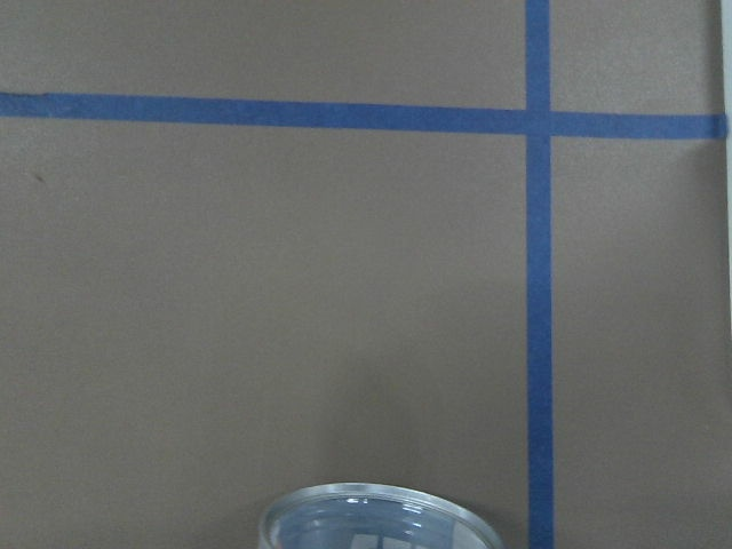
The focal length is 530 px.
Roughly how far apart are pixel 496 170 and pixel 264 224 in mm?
96

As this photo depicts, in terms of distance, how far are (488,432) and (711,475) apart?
0.10 meters

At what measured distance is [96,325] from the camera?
0.20m

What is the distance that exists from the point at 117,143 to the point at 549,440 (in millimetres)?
207

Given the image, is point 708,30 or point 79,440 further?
point 708,30

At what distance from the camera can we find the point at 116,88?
8.12 inches

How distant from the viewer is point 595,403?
216 millimetres

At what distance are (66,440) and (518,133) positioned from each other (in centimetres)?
21.4

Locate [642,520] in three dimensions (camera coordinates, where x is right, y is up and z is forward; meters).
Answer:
(0.113, -0.100, 0.216)

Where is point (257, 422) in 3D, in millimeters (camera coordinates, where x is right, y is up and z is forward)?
(-42, -57, 206)

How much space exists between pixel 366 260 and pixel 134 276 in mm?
90

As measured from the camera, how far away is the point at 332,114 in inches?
8.34

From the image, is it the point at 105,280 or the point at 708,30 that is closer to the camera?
the point at 105,280

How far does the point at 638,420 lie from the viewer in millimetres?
217

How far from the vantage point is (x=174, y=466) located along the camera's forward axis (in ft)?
0.67

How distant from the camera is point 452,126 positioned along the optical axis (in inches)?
8.48

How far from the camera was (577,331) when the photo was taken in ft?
0.71

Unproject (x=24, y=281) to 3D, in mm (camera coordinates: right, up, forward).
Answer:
(-130, -2, 201)

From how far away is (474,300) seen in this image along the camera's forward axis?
214 mm

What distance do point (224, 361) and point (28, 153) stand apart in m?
0.11
